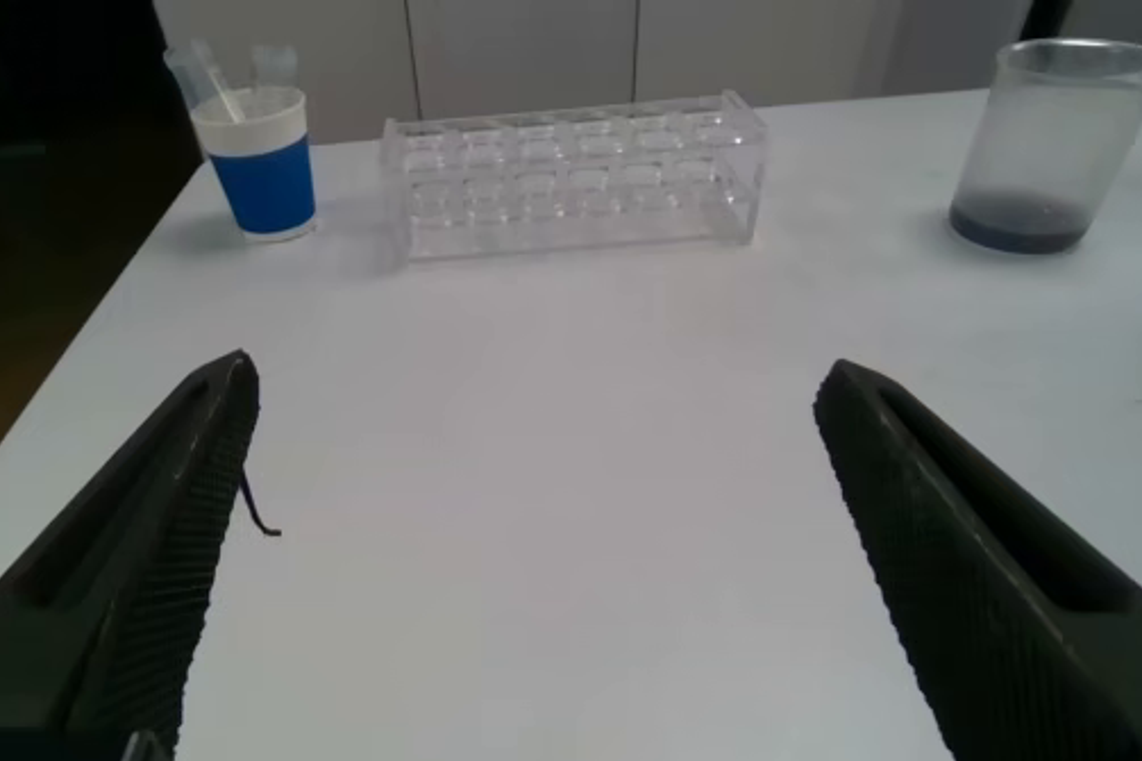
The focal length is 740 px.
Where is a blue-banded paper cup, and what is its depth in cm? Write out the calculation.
Location: (257, 148)
Edges: (246, 89), (260, 240)
Span in the image = sqrt((260 - 246)^2 + (240 - 89)^2) = 152 px
True span: about 10.8 cm
Depth = focal length * true span / span in the image = 740 * 10.8 / 152 = 52.6 cm
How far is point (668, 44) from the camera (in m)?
1.271
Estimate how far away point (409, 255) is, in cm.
49.9
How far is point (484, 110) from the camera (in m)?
1.364
